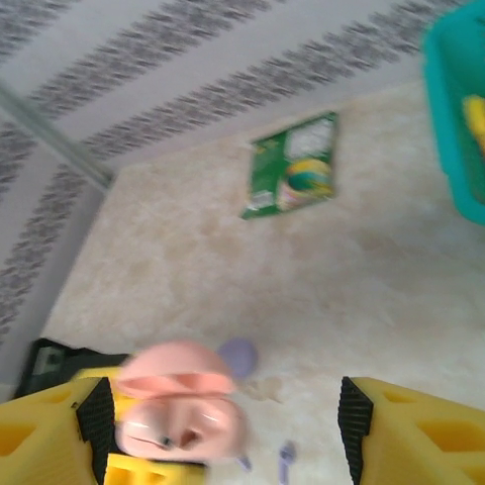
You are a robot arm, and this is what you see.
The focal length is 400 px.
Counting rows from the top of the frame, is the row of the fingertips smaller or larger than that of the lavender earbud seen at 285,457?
Smaller.
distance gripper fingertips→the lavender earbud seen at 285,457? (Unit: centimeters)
Approximately 31.9 cm.
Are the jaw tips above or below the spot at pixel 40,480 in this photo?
Above.
